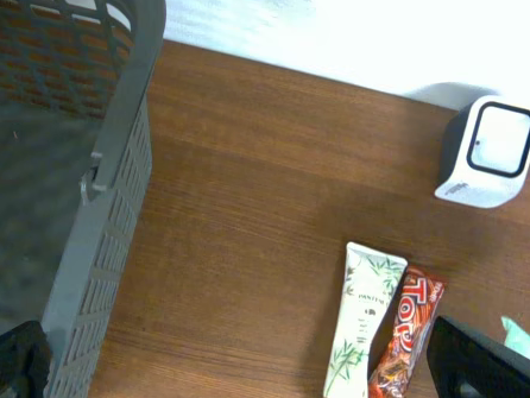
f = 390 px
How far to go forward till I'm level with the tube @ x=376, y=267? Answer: 13.1 in.
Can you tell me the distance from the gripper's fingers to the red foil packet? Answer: 17.5 in.
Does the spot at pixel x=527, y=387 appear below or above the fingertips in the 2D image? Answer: Below.
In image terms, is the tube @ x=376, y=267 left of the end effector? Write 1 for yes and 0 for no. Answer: 0
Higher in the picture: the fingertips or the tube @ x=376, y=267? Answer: The tube @ x=376, y=267.
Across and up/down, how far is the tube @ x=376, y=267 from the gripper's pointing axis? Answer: Right 6.6 in, down 8.4 in.
